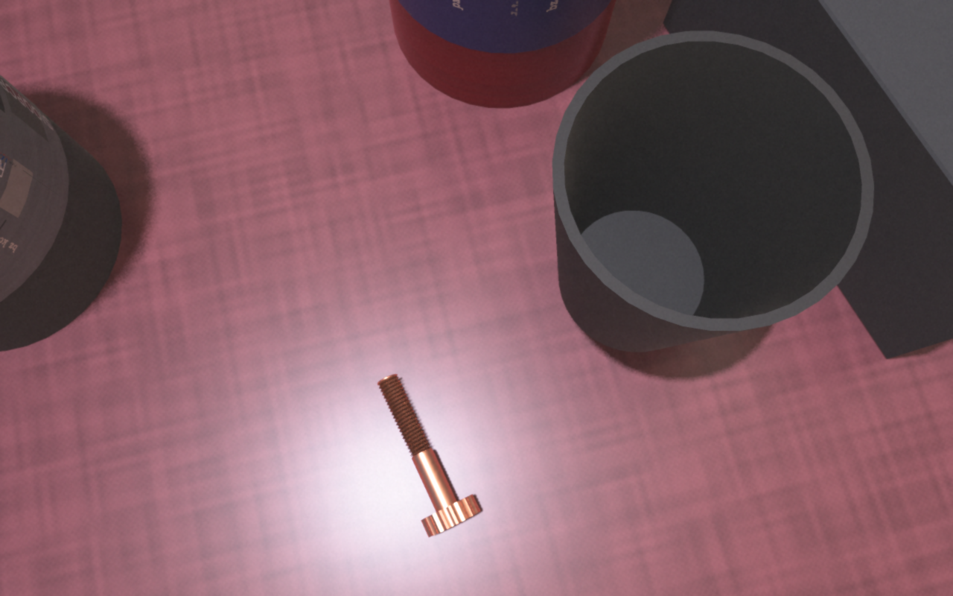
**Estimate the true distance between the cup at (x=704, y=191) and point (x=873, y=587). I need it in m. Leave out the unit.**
0.146

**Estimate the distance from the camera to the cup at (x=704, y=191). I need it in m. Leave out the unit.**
0.264

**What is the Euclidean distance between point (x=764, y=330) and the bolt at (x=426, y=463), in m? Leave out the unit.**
0.132

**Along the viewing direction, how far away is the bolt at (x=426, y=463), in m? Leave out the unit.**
0.260

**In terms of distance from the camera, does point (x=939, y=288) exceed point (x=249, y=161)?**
No.

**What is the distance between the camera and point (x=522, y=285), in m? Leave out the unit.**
0.289

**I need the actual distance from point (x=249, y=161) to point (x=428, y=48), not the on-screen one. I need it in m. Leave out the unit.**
0.082

